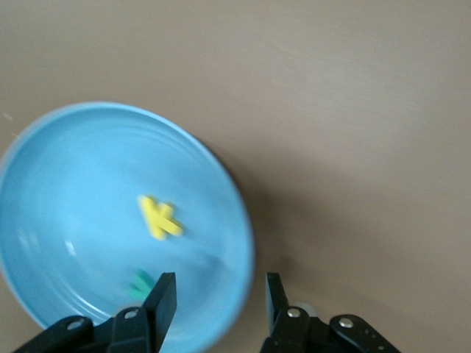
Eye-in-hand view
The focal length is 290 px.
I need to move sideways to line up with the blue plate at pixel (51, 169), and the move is 13 centimeters to the left.
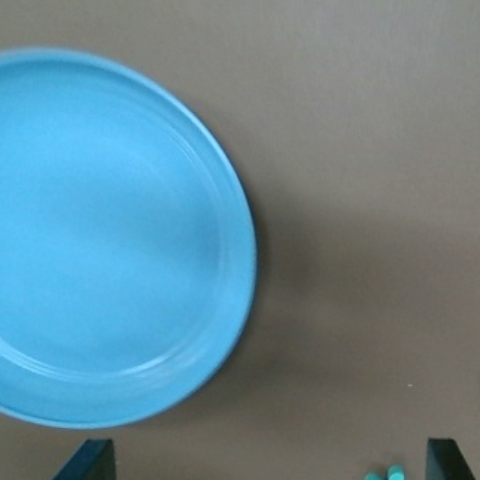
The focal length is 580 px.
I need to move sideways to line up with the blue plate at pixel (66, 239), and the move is 12 centimeters to the left.
